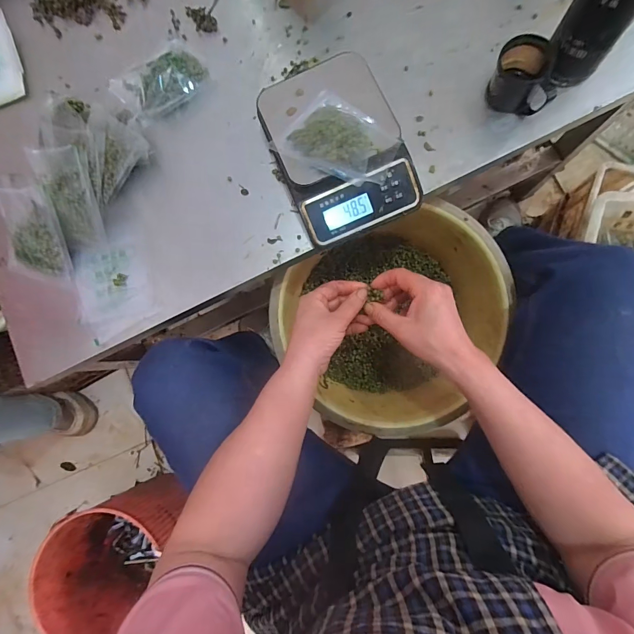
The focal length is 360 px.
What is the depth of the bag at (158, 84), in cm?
50.9
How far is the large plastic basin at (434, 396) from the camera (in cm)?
59.6
